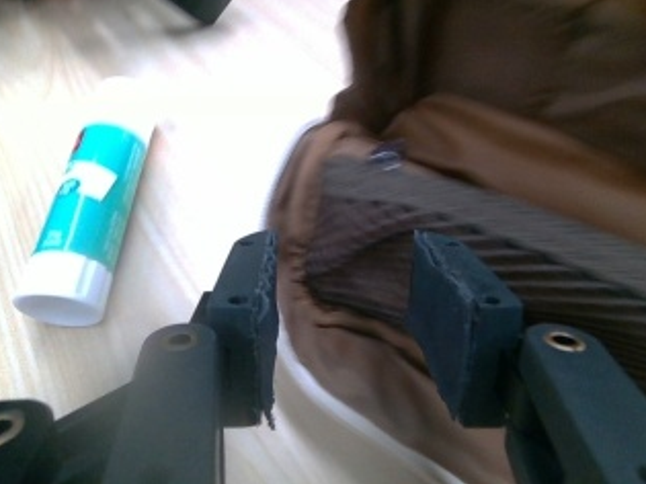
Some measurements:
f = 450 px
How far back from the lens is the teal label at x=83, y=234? The depth is 14.0 centimetres.
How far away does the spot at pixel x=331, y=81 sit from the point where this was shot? About 21.6 centimetres.
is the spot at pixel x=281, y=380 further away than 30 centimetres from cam no
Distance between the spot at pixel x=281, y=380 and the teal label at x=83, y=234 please Estimated: 7.8 centimetres.
